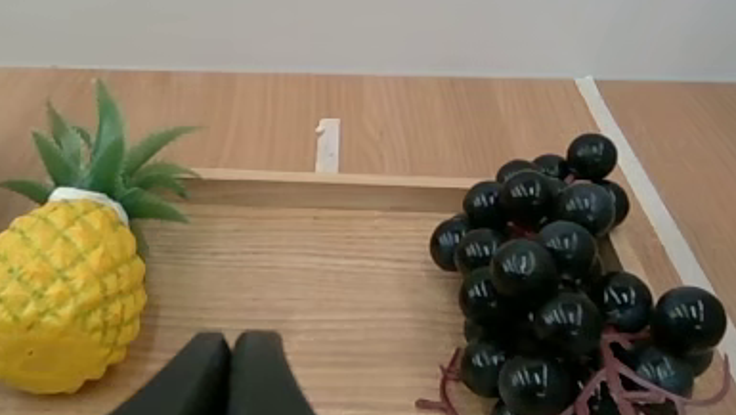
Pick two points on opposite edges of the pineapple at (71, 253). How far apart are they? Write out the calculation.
Actual size ~ 10.6 cm
Edge pixels: (16, 385), (124, 129)
Size in pixels = sqrt((124 - 16)**2 + (385 - 129)**2) = 278 px
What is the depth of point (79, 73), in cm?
48.4
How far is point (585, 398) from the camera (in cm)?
22.1
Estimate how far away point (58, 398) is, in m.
0.258
